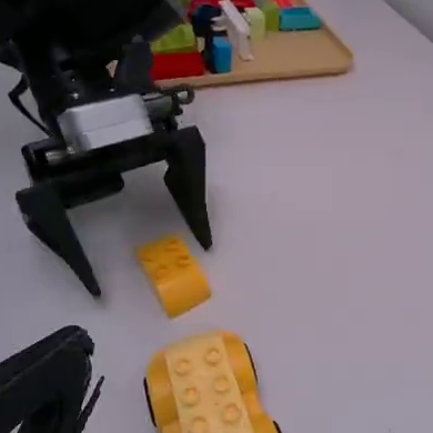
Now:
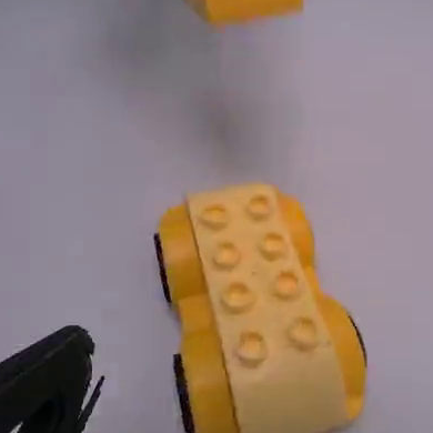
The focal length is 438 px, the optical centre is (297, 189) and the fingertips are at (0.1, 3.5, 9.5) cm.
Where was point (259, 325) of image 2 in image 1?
out of view
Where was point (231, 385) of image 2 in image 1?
out of view
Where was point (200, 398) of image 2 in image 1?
out of view
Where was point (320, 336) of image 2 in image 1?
out of view
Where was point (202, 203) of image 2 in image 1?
[174, 358]
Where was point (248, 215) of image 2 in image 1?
[205, 364]
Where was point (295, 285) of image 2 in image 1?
[237, 413]
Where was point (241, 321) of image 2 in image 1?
out of view
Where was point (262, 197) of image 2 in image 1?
[214, 348]
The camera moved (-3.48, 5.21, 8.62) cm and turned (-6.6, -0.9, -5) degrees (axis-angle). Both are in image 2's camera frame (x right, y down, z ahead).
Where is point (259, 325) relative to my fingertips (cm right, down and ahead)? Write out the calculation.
In image 1: out of view, so can't triangulate
Depth by eye ≈ 13.2 cm
Right of the camera = (x − centre x) × depth / focal length = (259 − 297) × 13.2 / 438 = -1.1 cm
Down from the camera = (y − centre y) × depth / focal length = (325 − 189) × 13.2 / 438 = 4.1 cm
Offset = (right, down, depth) − fingertips = (-1.1, 4.1, 13.2) − (0.1, 3.5, 9.5) = (-1.2, 0.6, 3.7) cm
Would closing now pinch that exact spot? no
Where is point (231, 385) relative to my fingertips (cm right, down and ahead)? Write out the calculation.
In image 1: out of view, so can't triangulate
Depth by eye ≈ 12.2 cm
Right of the camera = (x − centre x) × depth / focal length = (231 − 297) × 12.2 / 438 = -1.8 cm
Down from the camera = (y − centre y) × depth / focal length = (385 − 189) × 12.2 / 438 = 5.5 cm
Offset = (right, down, depth) − fingertips = (-1.8, 5.5, 12.2) − (0.1, 3.5, 9.5) = (-1.9, 2.0, 2.7) cm
Would closing now pinch that exact spot? no
